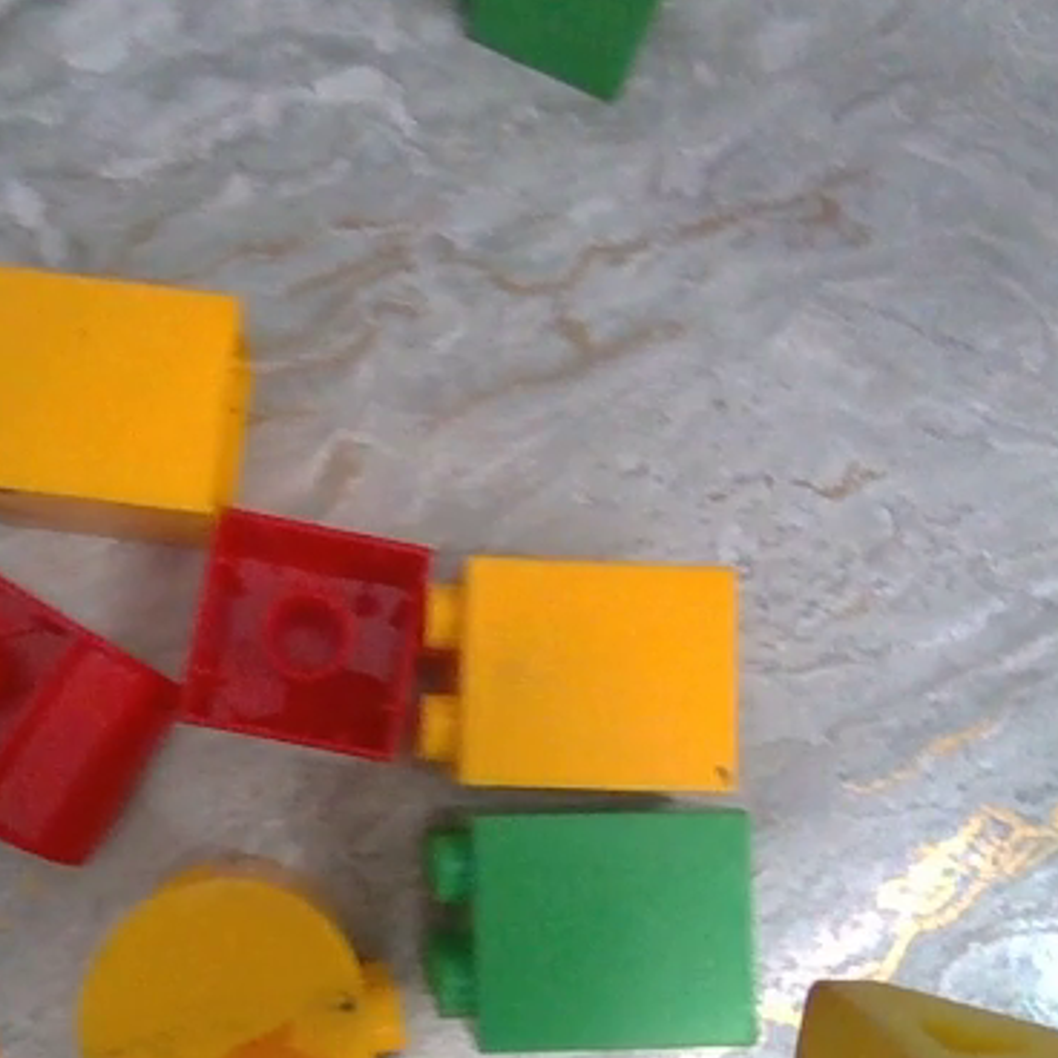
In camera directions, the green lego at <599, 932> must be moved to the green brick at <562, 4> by 0.000m left, 0.142m up and 0.029m forward.
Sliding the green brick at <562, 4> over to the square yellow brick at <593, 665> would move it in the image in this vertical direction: down.
